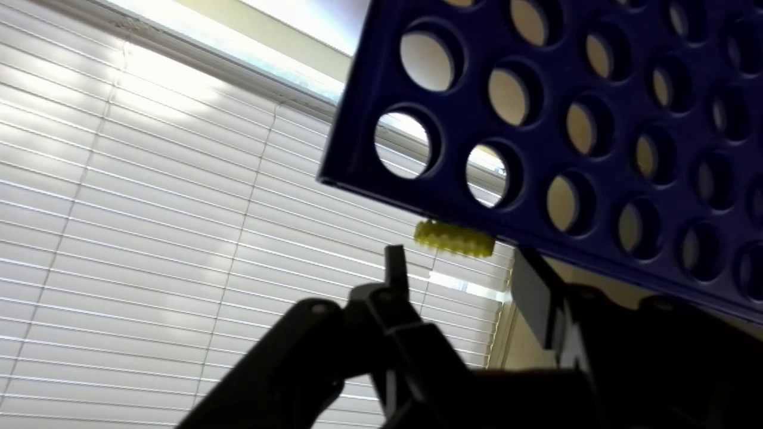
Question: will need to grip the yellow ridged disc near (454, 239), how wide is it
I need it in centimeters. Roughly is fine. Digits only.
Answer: 1

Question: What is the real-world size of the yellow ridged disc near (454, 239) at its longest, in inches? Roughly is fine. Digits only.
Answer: 1

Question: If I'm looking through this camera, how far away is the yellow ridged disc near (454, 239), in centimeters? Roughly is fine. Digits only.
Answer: 16

